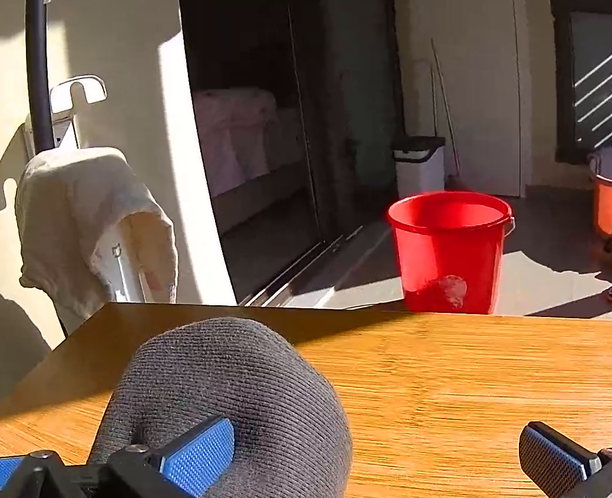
dark grey knitted hat position in the image	(231, 391)
pixel of the wooden table	(519, 379)
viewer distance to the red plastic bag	not found
the red bucket at (452, 250) distance from viewpoint	41.4 in
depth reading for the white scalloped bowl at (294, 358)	no white scalloped bowl in view
the white cloth depth (from camera)	16.2 in
